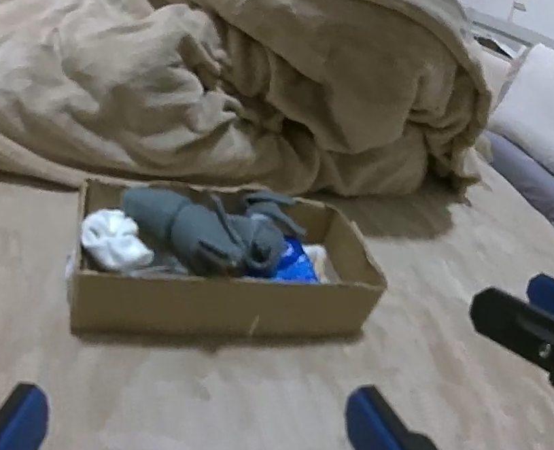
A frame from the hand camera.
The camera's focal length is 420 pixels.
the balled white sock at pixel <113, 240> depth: 28.1 centimeters.
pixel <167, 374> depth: 27.9 centimeters.
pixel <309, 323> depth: 34.4 centimeters.
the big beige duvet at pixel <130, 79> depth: 40.8 centimeters.
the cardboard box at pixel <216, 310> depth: 30.0 centimeters.
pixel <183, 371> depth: 28.7 centimeters.
